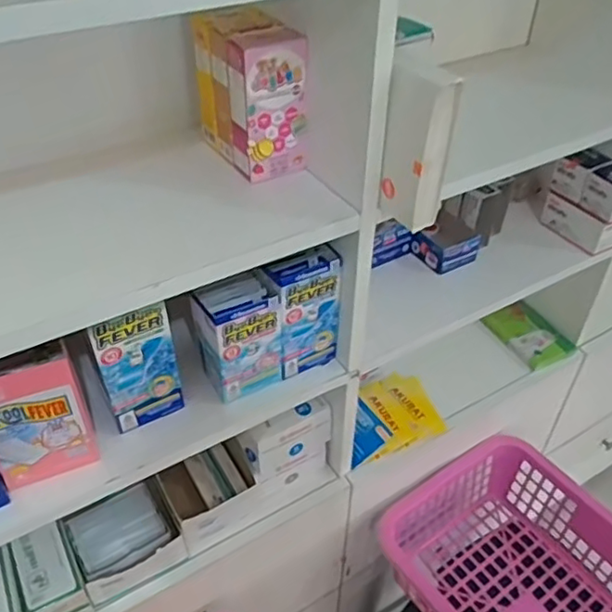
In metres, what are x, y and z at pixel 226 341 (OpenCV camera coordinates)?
(-0.080, 0.036, 0.630)

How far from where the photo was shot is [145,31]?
2.059ft

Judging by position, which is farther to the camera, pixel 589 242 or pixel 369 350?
pixel 369 350

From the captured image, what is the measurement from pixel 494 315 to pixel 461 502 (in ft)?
1.056

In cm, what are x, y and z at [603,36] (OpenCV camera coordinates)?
(40.4, -36.6, 84.5)

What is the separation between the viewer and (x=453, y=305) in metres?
1.099

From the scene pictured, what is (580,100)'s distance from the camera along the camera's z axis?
92.5 centimetres

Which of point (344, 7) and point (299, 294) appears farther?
point (299, 294)

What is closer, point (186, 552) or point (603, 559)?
point (186, 552)

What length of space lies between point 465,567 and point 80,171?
829mm

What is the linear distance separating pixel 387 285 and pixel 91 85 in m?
0.658

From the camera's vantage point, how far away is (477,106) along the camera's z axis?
108.5cm

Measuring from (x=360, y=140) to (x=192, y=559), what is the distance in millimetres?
555

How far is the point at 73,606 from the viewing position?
670 mm

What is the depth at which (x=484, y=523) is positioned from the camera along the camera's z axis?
1.068m

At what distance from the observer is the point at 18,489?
1.975 ft

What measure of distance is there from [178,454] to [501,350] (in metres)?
0.626

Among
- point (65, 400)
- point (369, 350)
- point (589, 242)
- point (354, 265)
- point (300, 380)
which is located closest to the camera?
point (65, 400)

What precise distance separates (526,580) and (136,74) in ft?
3.026

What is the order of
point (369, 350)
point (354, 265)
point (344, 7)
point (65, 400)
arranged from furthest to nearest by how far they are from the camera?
point (369, 350)
point (354, 265)
point (65, 400)
point (344, 7)

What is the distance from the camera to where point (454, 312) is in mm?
1105

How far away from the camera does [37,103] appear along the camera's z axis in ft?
2.053

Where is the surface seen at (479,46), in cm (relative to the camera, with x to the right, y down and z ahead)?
(28.8, -42.9, 103.0)
